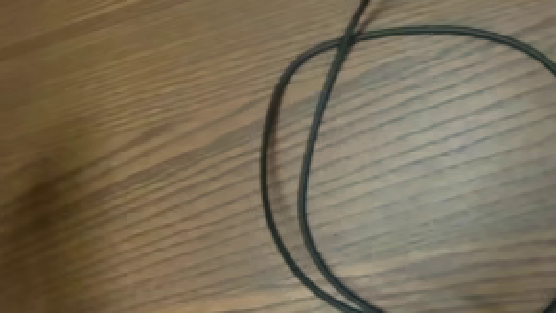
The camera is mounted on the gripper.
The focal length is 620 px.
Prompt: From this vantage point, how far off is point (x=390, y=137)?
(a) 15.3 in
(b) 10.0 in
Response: a

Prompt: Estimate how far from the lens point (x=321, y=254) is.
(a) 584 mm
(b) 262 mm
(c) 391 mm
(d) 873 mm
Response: c

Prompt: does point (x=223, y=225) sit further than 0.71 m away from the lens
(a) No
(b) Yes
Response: a

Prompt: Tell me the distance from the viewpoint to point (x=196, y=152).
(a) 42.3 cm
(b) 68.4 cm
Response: a

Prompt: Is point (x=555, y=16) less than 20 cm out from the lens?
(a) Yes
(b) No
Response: b

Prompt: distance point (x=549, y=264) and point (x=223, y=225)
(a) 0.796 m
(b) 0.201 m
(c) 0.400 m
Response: b

